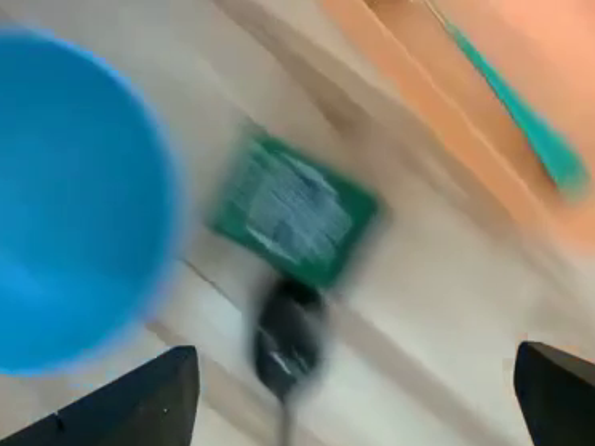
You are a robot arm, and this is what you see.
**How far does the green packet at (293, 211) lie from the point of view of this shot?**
26.8 cm

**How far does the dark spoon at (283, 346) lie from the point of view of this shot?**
29.3 cm

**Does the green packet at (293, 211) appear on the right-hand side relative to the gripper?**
nope

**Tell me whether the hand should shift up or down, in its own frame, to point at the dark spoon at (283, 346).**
down

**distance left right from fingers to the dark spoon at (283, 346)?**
3.1 cm to the left

